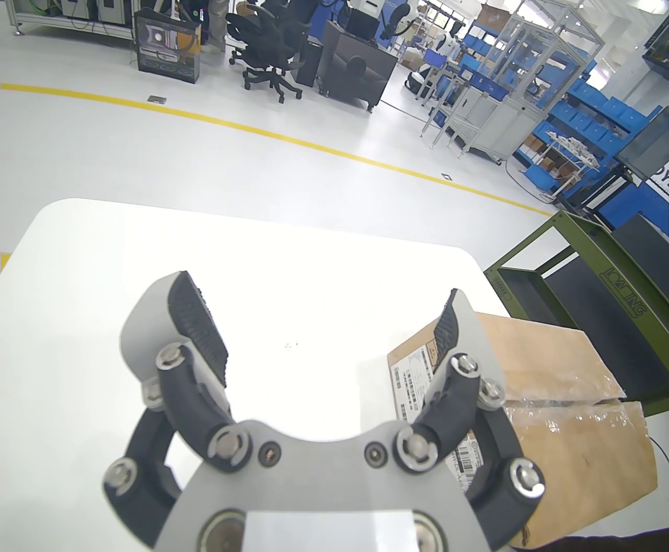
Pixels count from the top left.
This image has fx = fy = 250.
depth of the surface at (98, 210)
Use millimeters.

423 mm

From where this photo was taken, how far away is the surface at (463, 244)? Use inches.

84.2 in

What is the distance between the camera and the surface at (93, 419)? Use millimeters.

267 mm

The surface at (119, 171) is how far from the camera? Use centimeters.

129.1 cm

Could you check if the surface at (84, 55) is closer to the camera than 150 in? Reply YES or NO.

YES

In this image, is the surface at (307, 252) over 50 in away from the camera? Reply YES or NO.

NO

